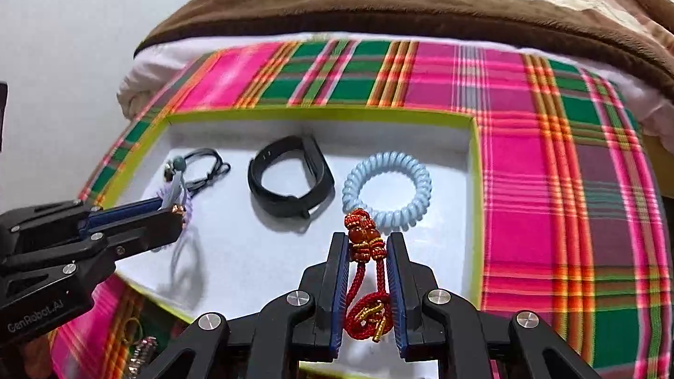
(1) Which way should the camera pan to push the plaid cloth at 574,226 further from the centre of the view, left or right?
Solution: Left
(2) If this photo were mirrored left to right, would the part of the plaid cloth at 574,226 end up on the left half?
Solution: Yes
